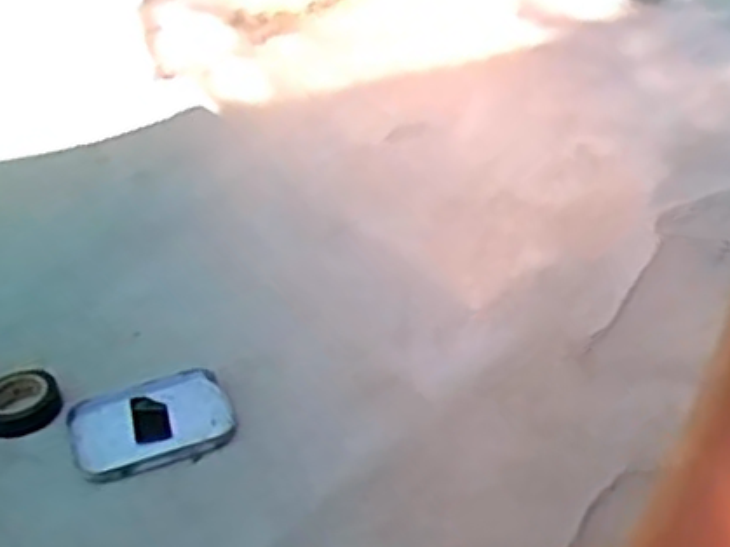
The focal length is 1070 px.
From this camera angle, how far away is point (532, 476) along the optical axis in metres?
0.660

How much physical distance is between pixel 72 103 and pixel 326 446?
0.721m

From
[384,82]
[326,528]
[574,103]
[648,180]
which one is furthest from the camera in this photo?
[384,82]

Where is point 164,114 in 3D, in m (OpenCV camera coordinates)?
(-0.211, -0.168, 1.119)

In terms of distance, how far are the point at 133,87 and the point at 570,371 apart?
66.3 cm

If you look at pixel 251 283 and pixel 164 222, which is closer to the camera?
pixel 251 283

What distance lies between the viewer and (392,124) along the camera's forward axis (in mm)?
1060

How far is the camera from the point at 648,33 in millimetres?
1180

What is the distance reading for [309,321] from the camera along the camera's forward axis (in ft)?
2.638

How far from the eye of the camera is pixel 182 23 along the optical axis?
4.041 feet

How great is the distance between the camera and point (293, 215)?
92.0 cm

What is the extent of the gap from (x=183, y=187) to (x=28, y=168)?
0.500ft

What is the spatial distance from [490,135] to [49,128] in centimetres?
55.9

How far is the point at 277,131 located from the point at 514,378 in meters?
0.437

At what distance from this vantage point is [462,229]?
0.893 meters

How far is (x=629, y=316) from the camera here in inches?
30.93

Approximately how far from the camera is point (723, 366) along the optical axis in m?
0.337

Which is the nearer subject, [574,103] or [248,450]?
[248,450]

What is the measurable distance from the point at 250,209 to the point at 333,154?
118mm

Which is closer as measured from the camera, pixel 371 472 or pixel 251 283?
pixel 371 472

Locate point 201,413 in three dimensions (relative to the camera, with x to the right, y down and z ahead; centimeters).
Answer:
(-11.0, 9.4, 71.6)

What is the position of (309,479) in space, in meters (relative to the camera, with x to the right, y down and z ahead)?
(-0.035, 0.129, 0.669)

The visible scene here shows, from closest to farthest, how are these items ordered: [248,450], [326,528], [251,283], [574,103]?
[326,528] < [248,450] < [251,283] < [574,103]
